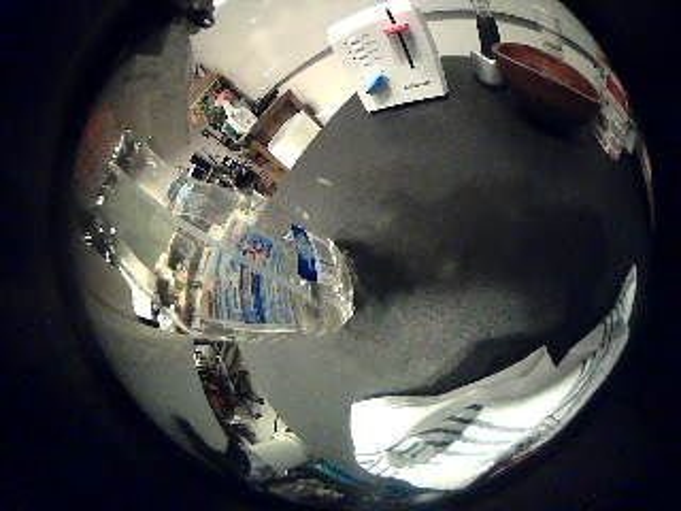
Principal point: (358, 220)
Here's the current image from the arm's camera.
The depth of pixel (328, 99) is 78.9cm.
Seen from the camera, pixel (345, 122) lies at a depth of 32.6cm.
The z-distance from the camera to pixel (313, 128) is 78.2cm.
The z-distance from the camera to pixel (390, 171) is 20.7cm.
The distance from the camera to pixel (358, 260) comes out to 17.4cm.
Judging by eye, pixel (450, 226) is 14.3cm from the camera.
Pixel (360, 88) lies at roughly 24.1cm from the camera.
